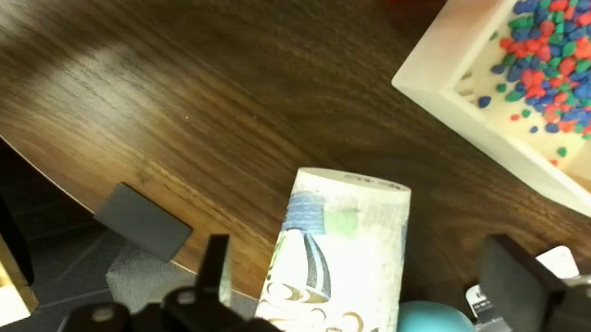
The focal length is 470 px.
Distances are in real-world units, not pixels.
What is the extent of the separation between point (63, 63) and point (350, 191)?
6.31 inches

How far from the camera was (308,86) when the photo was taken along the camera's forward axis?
26.7 centimetres

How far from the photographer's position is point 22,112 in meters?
0.239

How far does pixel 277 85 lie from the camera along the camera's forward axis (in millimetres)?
263

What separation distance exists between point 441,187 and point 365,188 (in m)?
0.092

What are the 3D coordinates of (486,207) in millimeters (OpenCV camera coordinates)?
(123, 27, 308)

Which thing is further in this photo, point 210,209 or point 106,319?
point 210,209

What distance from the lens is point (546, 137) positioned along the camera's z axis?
11.83 inches

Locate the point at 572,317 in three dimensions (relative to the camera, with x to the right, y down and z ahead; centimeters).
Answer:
(5.9, 3.3, 10.2)

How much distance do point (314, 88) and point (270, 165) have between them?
0.167ft

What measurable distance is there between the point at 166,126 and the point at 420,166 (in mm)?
154

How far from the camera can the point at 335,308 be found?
22.1 centimetres

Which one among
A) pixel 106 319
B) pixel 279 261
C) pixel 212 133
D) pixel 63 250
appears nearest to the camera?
pixel 106 319

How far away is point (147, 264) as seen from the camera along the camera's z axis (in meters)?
0.947

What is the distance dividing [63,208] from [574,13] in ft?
4.165

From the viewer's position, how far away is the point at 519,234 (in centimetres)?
31.7

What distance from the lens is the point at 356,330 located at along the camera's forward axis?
0.221 m

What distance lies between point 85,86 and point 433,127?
19.9cm

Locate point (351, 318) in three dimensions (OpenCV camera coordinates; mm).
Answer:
(27, 73, 221)

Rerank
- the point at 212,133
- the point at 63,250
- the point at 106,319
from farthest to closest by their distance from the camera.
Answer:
the point at 63,250 → the point at 212,133 → the point at 106,319

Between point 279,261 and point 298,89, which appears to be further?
point 298,89

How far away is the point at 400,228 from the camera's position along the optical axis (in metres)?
0.235
